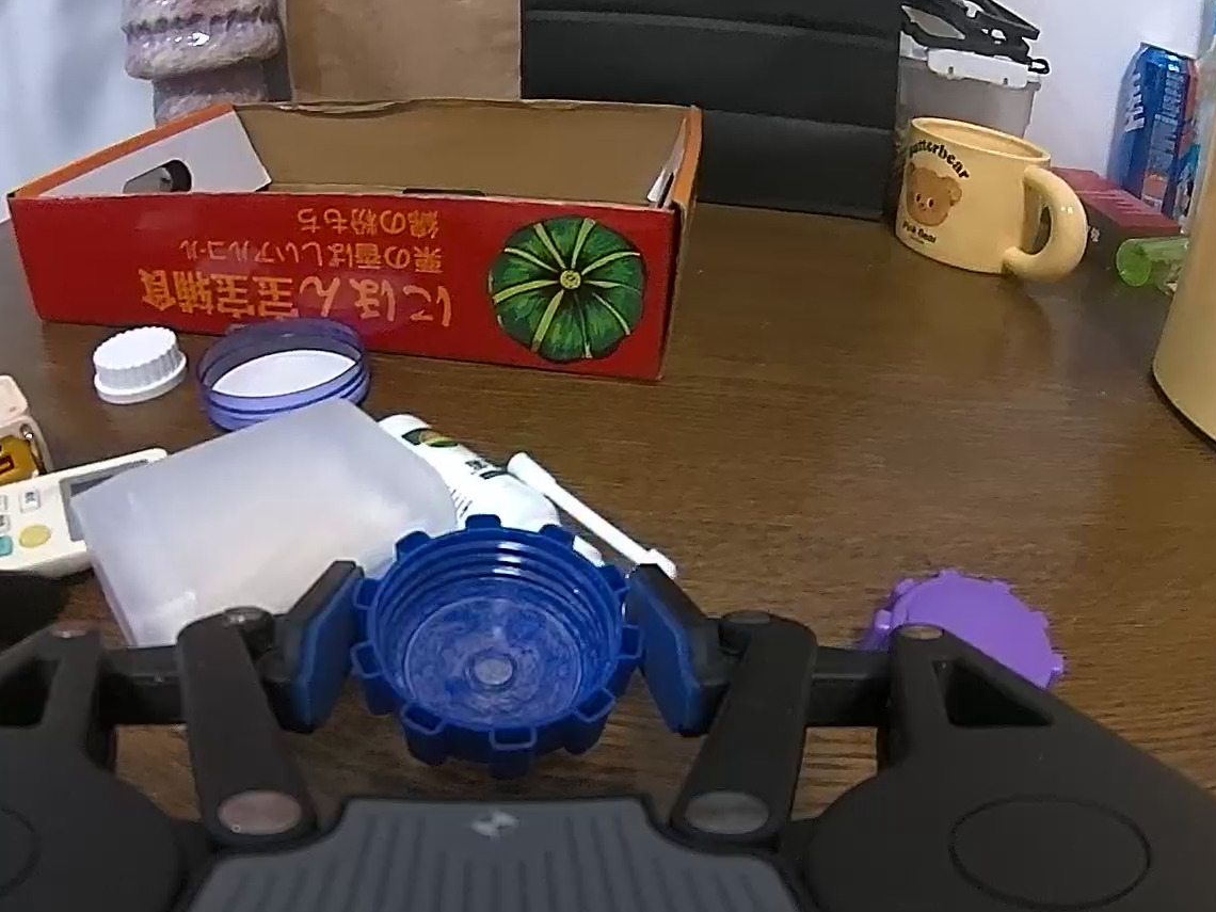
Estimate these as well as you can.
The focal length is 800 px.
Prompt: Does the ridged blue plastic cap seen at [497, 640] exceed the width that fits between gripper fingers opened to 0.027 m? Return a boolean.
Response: True

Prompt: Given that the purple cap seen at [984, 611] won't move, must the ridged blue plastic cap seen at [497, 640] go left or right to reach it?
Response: Right

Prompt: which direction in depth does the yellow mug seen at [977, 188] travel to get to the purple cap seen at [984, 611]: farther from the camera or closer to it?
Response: Closer

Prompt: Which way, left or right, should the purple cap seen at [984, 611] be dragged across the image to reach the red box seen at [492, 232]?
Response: Left

